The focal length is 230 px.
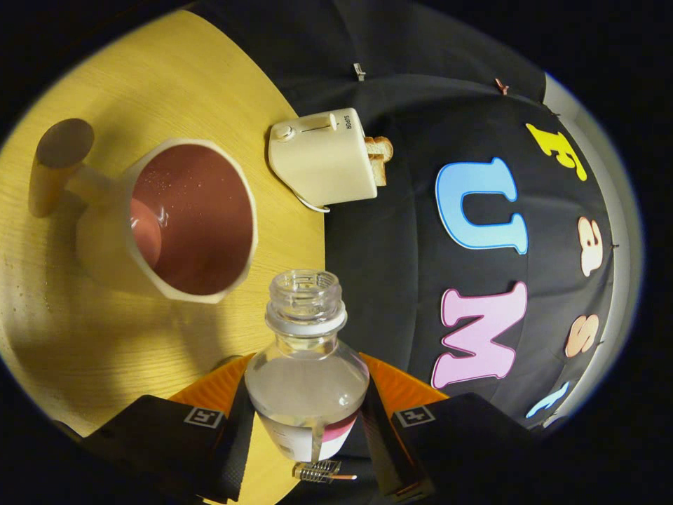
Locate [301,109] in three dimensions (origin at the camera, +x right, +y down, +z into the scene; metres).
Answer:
(-0.125, -0.702, 0.788)

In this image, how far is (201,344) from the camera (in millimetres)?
168

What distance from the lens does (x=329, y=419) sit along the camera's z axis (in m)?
0.079

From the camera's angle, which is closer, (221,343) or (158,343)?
(158,343)

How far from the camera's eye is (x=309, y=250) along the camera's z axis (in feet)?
1.696

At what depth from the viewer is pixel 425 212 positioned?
601 millimetres

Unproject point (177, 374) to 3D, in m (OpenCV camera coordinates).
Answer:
(-0.128, 0.116, 0.129)

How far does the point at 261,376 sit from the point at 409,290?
21.55 inches

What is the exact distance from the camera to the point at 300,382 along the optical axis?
3.40 inches

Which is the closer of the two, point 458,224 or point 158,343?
point 158,343

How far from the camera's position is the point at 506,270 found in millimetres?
530

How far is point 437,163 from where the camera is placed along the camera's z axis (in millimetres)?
612

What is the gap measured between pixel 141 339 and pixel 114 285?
0.050 meters

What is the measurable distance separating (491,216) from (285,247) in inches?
22.90

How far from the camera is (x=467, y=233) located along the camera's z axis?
0.567 m

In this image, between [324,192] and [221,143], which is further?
[324,192]

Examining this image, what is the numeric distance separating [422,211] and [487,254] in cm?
23.6
